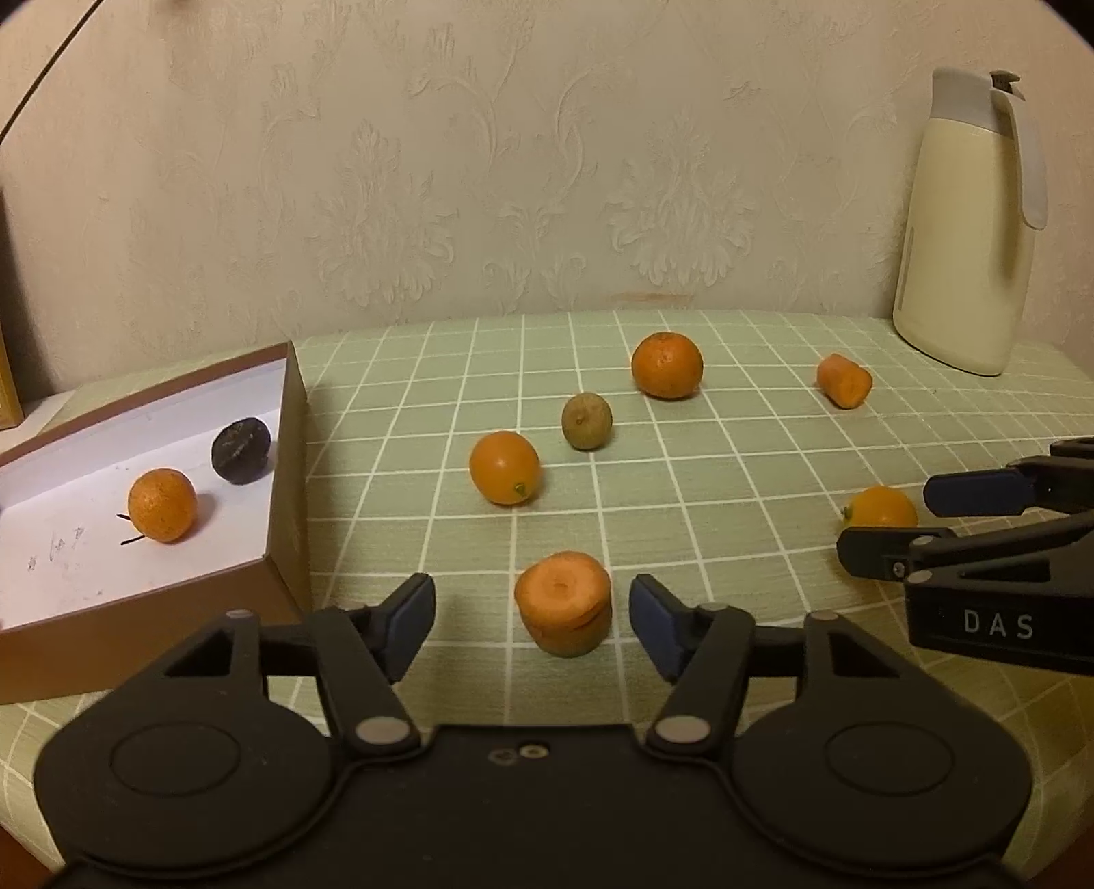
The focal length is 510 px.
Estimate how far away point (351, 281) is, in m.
0.424
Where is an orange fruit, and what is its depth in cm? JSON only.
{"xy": [503, 464], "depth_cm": 21.8}
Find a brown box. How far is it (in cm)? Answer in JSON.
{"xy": [145, 597], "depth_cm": 12.9}
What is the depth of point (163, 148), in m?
0.319
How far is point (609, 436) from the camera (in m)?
0.271
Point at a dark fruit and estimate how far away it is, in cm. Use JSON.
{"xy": [241, 446], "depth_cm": 24.2}
